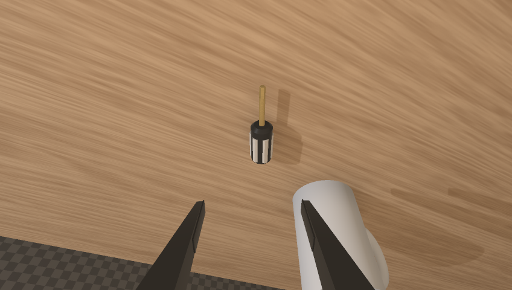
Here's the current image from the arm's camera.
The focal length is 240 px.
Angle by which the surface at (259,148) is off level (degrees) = 6°
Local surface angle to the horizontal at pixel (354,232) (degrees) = 90°
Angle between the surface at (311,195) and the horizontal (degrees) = 90°
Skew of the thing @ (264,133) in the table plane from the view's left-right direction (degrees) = 90°
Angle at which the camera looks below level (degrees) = 47°
